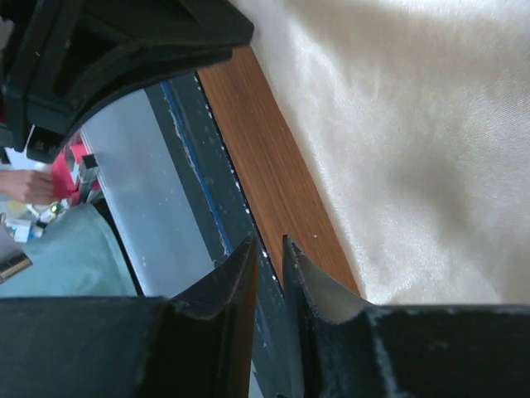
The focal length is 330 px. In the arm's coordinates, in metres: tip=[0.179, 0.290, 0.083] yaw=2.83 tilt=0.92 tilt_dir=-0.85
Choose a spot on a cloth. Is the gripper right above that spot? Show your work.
Cloth: pixel (402, 95)
Going straight down, the gripper lands at: (360, 199)
Error right in the image ≈ 0.016 m
Error up in the image ≈ 0.060 m
Image right, in the arm's axes = (cos(yaw), sin(yaw)) = (cos(2.83), sin(2.83)) = (-0.952, 0.307)
Image up, in the arm's axes = (-sin(yaw), cos(yaw)) = (-0.307, -0.952)
Move = error right × image right + error up × image up = 0.016 × (-0.952, 0.307) + 0.060 × (-0.307, -0.952) = (-0.034, -0.052) m
Goal = tip + move = (0.179, 0.290) + (-0.034, -0.052) = (0.145, 0.238) m
Distance to move = √((-0.034)² + (-0.052)²) = 0.062 m
Lined up (within 0.02 m)? 0.062 ≥ 0.02, so no
